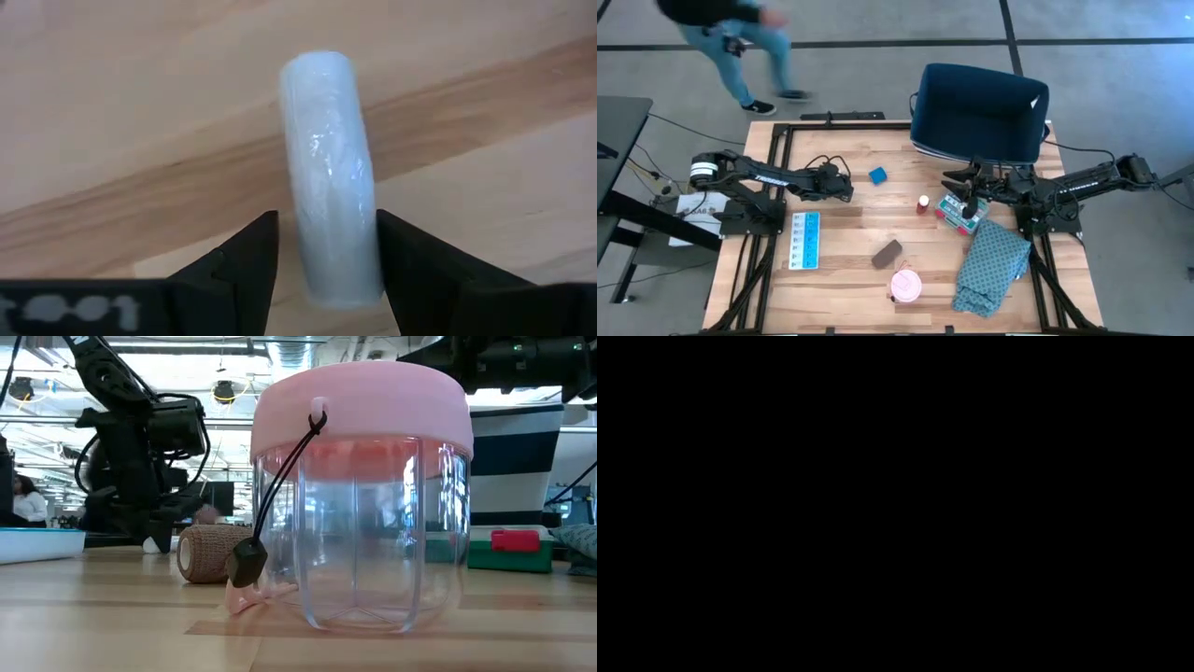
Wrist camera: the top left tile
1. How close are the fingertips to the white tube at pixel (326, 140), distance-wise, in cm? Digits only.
3.2
